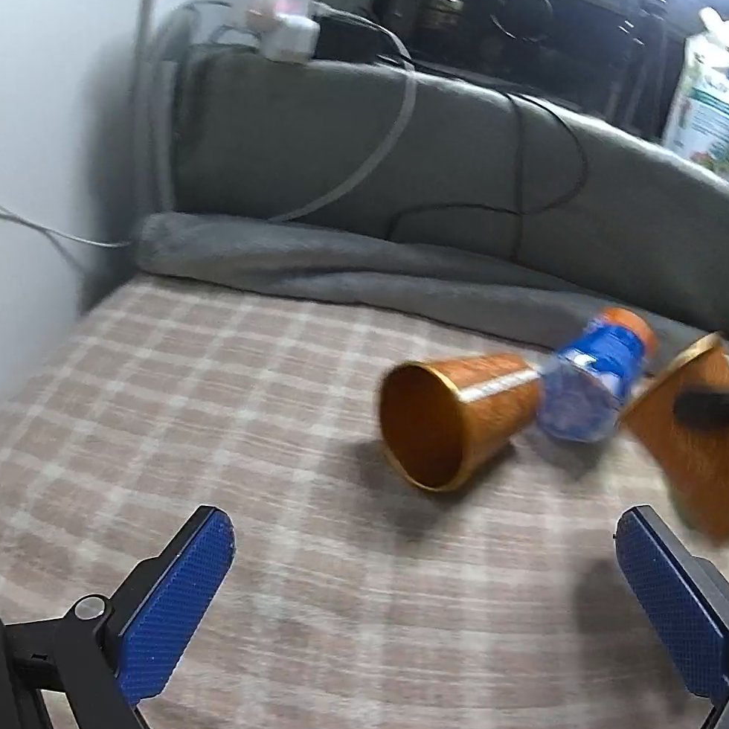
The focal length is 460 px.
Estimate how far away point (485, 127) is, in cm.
33.0
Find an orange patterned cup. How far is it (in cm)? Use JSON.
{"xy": [436, 438], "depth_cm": 28.0}
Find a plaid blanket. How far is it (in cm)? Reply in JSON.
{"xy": [469, 649], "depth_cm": 18.3}
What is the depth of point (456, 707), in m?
0.159
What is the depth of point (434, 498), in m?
0.251
